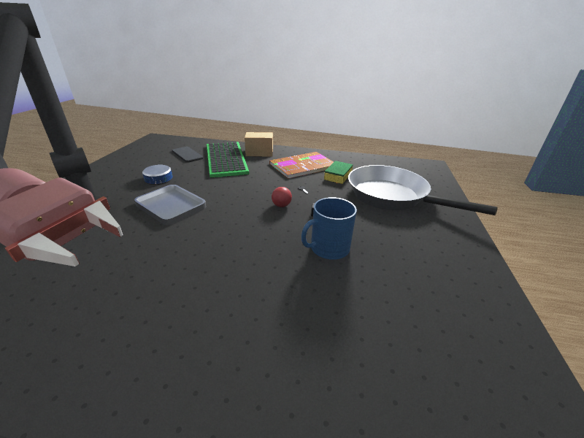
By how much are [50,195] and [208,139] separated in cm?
102.3

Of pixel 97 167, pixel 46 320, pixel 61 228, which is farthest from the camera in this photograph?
pixel 97 167

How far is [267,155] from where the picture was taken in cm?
115.8

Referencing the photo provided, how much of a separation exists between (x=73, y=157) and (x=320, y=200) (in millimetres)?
577

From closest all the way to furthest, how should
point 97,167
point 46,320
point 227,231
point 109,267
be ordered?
1. point 46,320
2. point 109,267
3. point 227,231
4. point 97,167

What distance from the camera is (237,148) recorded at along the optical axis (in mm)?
1178

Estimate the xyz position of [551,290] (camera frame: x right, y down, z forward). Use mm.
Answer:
(1421, 394, 1640)

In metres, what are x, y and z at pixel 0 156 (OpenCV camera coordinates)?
(-0.403, -0.086, 0.414)

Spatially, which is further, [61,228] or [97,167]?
[97,167]

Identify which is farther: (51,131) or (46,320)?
(51,131)

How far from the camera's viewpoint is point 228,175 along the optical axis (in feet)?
3.284

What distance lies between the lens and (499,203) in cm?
245.4

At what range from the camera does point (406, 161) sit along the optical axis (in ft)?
3.788

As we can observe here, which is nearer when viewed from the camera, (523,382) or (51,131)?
(523,382)

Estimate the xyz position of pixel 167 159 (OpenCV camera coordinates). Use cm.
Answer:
(-46.2, -22.1, 111.1)

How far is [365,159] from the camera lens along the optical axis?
3.814ft

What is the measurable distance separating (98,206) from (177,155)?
2.728 feet

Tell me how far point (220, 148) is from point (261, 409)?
3.173ft

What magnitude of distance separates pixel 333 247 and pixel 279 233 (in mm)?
153

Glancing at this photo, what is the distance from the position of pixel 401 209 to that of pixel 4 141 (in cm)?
84.0

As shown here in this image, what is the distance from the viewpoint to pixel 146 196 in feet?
2.791

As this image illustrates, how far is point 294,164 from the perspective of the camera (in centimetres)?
106.5

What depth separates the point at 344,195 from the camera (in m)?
0.913
